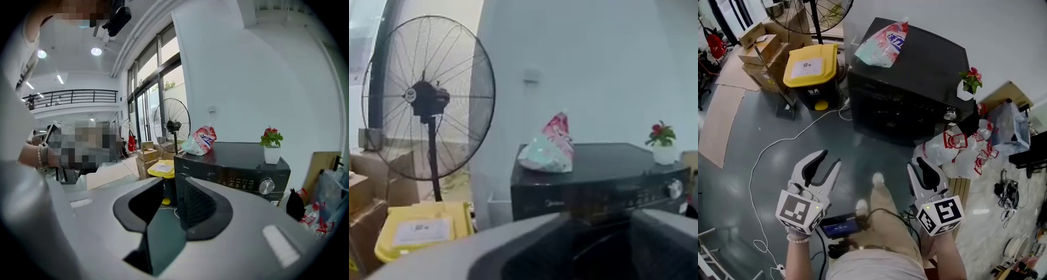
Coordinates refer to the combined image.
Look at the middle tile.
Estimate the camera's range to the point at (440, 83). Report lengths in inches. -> 36.9
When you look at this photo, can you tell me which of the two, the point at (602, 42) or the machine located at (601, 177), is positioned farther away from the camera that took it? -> point at (602, 42)
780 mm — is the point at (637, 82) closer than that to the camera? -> No
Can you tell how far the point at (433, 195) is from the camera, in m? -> 1.093
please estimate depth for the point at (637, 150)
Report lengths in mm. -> 699
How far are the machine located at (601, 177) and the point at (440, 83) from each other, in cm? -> 88.6
